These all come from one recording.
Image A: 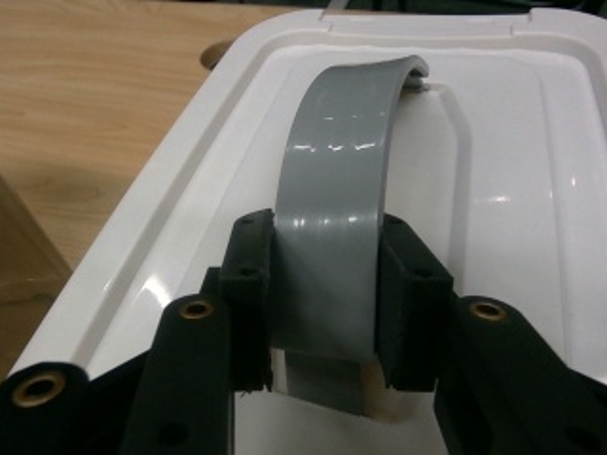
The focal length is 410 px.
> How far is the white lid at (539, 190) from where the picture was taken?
~159 mm
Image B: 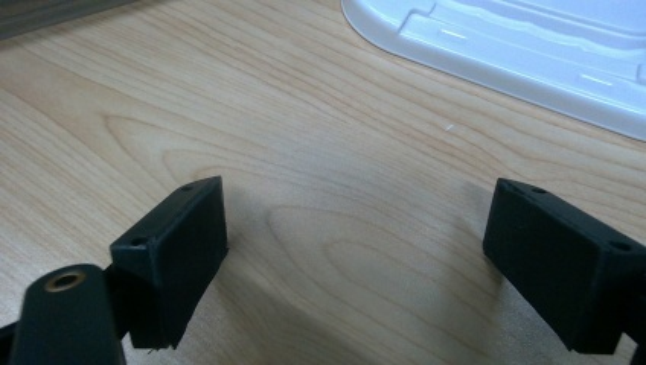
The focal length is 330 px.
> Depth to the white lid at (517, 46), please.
~130 mm
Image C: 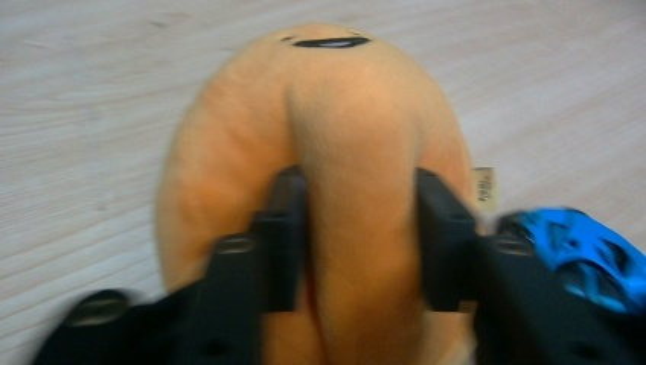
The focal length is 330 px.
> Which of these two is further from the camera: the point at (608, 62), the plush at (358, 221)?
The point at (608, 62)
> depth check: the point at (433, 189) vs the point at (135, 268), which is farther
The point at (135, 268)
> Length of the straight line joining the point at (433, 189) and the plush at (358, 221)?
~23 mm
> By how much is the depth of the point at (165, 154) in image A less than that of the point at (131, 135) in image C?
27 mm
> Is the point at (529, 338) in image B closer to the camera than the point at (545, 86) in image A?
Yes
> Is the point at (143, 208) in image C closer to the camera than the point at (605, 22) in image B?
No
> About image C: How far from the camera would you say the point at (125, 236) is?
~173 mm
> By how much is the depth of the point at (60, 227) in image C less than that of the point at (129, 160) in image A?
105 mm
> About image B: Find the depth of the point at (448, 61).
~131 mm
